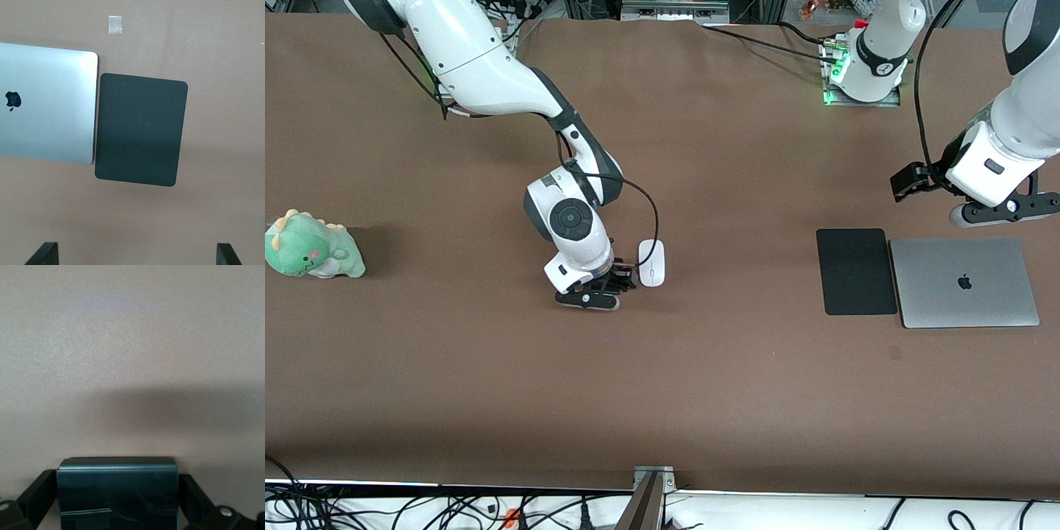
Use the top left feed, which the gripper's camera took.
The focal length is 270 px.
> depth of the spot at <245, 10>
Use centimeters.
Around 45.9 cm
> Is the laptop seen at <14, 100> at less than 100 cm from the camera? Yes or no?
Yes
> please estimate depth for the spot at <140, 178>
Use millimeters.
Around 534 mm
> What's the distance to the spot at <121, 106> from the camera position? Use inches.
Around 20.1 in
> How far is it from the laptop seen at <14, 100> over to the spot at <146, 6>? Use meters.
Around 0.293 m
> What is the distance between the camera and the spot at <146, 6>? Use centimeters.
Around 47.6 cm
